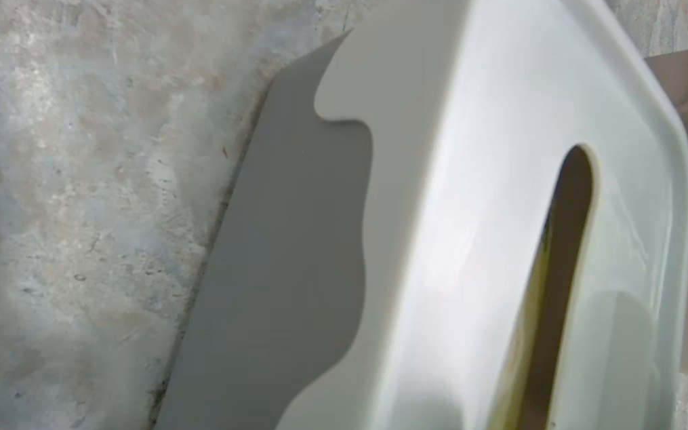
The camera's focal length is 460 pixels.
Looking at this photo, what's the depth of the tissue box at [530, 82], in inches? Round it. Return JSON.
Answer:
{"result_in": 4}
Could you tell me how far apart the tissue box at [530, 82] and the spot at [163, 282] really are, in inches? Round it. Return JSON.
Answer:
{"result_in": 4}
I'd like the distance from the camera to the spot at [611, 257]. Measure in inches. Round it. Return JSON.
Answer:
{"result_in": 5}
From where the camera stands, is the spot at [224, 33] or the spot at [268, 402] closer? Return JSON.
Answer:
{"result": "spot at [268, 402]"}
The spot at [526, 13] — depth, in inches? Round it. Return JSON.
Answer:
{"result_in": 4}
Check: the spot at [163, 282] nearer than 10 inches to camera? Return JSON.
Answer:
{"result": true}
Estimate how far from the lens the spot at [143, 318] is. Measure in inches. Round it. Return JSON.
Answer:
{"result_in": 5}
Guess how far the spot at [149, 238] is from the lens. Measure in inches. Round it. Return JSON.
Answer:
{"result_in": 5}
